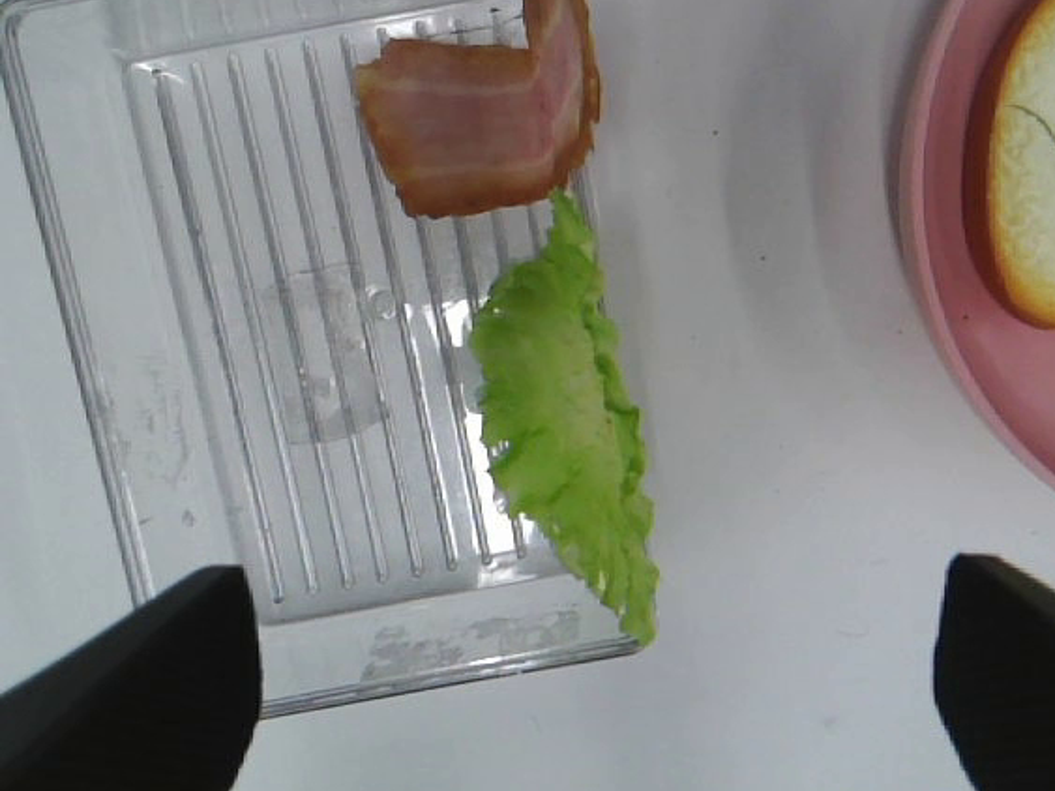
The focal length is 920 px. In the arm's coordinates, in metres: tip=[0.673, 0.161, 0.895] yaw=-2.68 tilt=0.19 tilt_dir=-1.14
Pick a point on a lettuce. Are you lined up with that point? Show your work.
Lettuce: pixel (559, 415)
Where the gripper would land: (582, 405)
Error right in the picture: about -0.007 m
Error up in the picture: about -0.004 m
Picture right, in the arm's axes = (cos(yaw), sin(yaw)) = (cos(-2.68), sin(-2.68)) = (-0.895, -0.445)
Picture up, in the arm's axes = (-sin(yaw), cos(yaw)) = (0.445, -0.895)
Move = error right * picture right + error up * picture up = -0.007 * (-0.895, -0.445) + (-0.004) * (0.445, -0.895) = (0.004, 0.007) m
Goal = tip + move = (0.673, 0.161) + (0.004, 0.007) = (0.677, 0.168) m
Length of the move = sqrt(0.004^2 + 0.007^2) = 0.008 m
Lined up (within 0.02 m)? 0.008 < 0.02, so yes
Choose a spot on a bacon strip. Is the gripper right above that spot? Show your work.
Bacon strip: pixel (476, 128)
Where the gripper would land: (582, 405)
Error right in the picture: about -0.031 m
Error up in the picture: about 0.078 m
Picture right, in the arm's axes = (cos(yaw), sin(yaw)) = (cos(-2.68), sin(-2.68)) = (-0.895, -0.445)
Picture up, in the arm's axes = (-sin(yaw), cos(yaw)) = (0.445, -0.895)
Move = error right * picture right + error up * picture up = -0.031 * (-0.895, -0.445) + 0.078 * (0.445, -0.895) = (0.062, -0.056) m
Goal = tip + move = (0.673, 0.161) + (0.062, -0.056) = (0.735, 0.105) m
Length of the move = sqrt(0.062^2 + (-0.056)^2) = 0.084 m
Lined up (within 0.02 m)? 0.084 >= 0.02, so no
